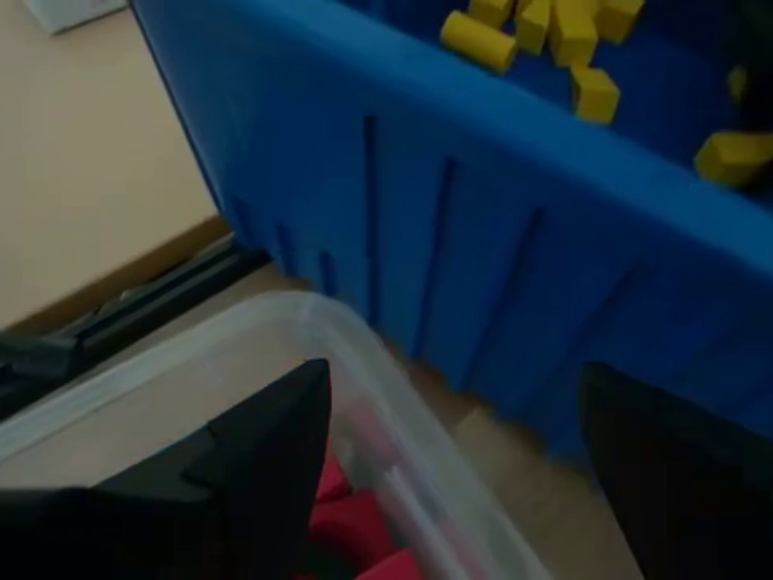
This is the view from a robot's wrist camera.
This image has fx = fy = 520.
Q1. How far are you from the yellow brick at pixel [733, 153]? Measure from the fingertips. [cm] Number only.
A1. 35.0

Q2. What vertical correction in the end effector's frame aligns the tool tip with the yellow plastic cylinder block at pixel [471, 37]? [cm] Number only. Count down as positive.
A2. -10.6

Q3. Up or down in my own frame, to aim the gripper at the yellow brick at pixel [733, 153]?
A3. up

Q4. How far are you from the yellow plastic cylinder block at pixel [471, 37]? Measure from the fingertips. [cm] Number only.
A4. 37.7

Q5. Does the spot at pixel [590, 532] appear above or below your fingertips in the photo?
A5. below

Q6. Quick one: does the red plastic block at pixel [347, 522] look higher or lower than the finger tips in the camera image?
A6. lower

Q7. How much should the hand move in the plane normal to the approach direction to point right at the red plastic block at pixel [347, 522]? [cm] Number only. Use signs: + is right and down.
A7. [-3.9, 11.3]

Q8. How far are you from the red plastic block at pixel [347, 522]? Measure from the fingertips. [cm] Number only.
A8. 14.3

